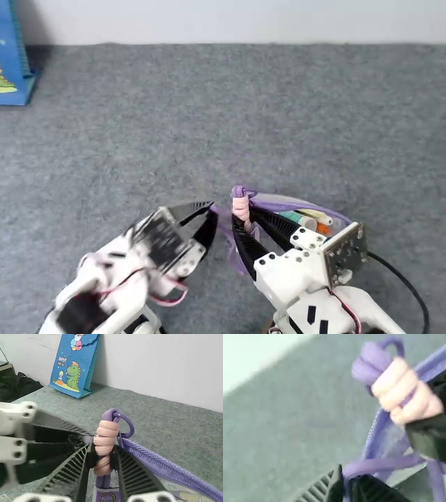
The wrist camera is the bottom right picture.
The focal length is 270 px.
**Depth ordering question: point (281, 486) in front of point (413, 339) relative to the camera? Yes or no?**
yes

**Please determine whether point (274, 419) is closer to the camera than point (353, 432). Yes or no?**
no

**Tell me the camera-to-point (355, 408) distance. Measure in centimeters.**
41 cm

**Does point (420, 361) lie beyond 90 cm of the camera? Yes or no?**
no

